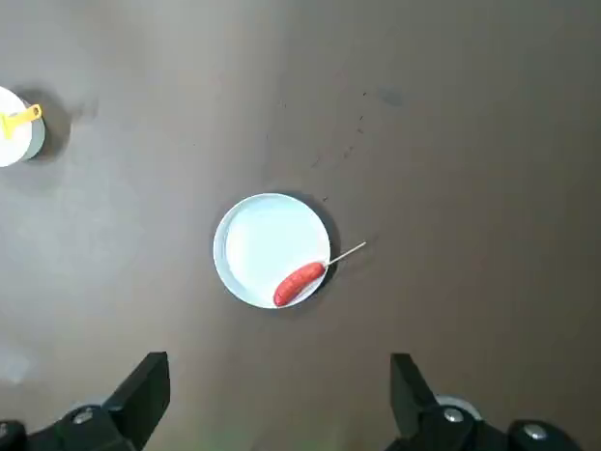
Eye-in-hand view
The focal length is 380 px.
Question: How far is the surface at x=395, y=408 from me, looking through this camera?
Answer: 12.9 cm

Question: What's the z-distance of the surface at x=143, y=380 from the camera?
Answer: 11.6 cm

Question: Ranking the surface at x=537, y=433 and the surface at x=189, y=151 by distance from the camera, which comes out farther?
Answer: the surface at x=189, y=151

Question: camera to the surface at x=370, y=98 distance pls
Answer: 56.4 cm

